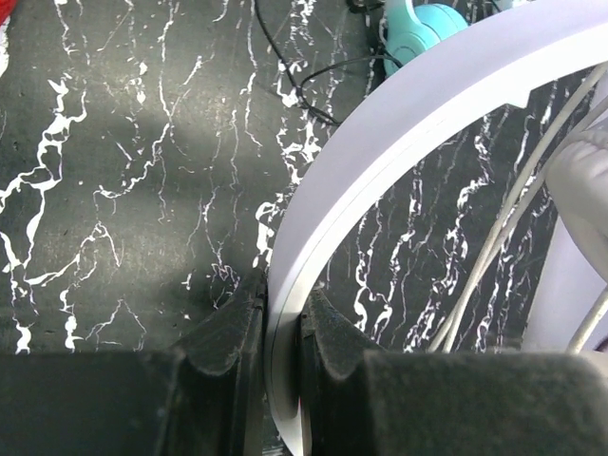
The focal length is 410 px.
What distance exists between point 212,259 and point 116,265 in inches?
3.32

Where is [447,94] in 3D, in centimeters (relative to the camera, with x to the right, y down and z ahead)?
(2.7, -2.5, 7.8)

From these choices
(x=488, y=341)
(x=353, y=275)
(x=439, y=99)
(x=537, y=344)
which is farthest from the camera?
(x=537, y=344)

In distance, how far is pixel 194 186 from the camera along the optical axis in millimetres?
358

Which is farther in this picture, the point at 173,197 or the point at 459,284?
the point at 459,284

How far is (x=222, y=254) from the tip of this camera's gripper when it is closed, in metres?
0.248

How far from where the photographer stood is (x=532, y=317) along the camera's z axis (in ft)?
2.381

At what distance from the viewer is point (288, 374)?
112 millimetres

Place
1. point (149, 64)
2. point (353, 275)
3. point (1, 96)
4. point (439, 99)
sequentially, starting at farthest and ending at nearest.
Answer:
point (353, 275), point (149, 64), point (1, 96), point (439, 99)

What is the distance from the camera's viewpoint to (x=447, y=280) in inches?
22.48

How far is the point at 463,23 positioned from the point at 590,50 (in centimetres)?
36.8

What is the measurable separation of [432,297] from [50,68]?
49.6 centimetres

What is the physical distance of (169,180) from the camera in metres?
0.346

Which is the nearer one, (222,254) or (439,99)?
(439,99)

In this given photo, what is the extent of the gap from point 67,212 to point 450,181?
1.421 feet

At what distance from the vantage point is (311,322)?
9.5cm

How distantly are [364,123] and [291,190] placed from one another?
12.61 inches

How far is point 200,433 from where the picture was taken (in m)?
0.039

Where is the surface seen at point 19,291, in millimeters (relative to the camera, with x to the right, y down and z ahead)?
(-219, 49, 304)

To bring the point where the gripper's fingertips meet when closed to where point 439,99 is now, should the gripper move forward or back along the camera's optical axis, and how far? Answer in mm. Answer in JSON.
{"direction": "back", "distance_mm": 70}

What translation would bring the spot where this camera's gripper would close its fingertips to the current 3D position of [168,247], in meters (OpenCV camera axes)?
(-0.112, -0.002, 0.209)

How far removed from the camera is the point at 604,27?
7.3 cm

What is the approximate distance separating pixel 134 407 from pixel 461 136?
0.550m

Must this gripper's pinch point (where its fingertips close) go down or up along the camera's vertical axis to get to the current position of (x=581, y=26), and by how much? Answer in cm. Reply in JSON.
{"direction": "up", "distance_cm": 5.5}

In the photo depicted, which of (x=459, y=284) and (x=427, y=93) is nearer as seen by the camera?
(x=427, y=93)

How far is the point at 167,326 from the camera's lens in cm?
37.4

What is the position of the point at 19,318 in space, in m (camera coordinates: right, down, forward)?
(-0.222, 0.071, 0.308)
